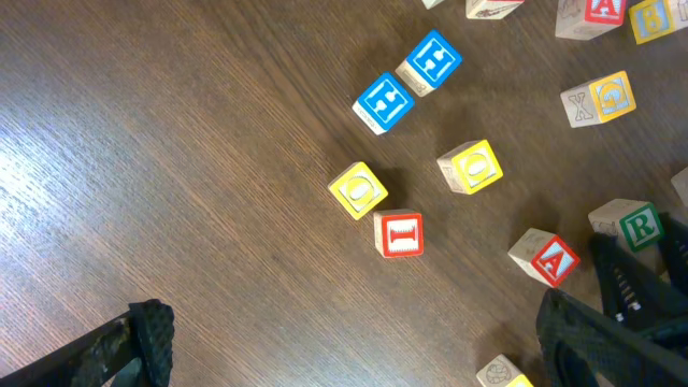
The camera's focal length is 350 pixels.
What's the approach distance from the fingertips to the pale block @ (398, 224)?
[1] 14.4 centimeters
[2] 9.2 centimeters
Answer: [1] 14.4 centimeters
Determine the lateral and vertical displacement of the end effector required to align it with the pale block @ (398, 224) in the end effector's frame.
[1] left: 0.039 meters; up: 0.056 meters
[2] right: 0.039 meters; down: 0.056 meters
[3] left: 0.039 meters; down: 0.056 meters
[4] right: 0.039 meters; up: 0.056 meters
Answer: [2] right: 0.039 meters; down: 0.056 meters
